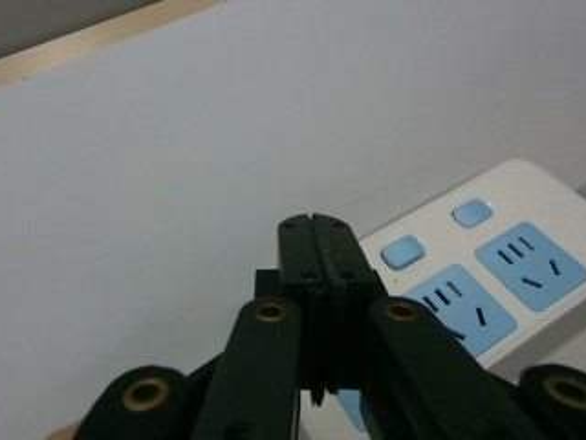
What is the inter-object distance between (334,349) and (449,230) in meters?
0.13

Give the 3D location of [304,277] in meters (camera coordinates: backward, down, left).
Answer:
(-0.084, 0.012, -0.002)

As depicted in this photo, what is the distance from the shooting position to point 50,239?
23.2 cm

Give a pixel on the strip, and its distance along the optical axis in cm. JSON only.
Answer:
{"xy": [522, 239], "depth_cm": 18.3}

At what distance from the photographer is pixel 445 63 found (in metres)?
0.32

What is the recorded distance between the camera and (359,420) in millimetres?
140

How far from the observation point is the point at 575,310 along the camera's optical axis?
192 millimetres

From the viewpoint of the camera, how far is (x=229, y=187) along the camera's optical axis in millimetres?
249

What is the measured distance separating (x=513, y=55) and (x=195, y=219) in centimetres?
27.7

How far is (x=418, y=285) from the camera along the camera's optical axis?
172 mm

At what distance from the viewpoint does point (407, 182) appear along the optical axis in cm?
24.5

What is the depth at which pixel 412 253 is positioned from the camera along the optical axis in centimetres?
18.0

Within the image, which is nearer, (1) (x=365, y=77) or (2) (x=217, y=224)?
(2) (x=217, y=224)

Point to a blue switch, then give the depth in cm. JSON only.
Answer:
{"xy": [403, 252], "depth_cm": 18.1}

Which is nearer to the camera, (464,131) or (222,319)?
(222,319)

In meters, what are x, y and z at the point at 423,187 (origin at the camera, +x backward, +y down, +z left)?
(-0.241, -0.019, -0.078)

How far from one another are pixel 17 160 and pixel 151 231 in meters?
0.13

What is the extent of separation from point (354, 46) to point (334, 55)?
21 millimetres
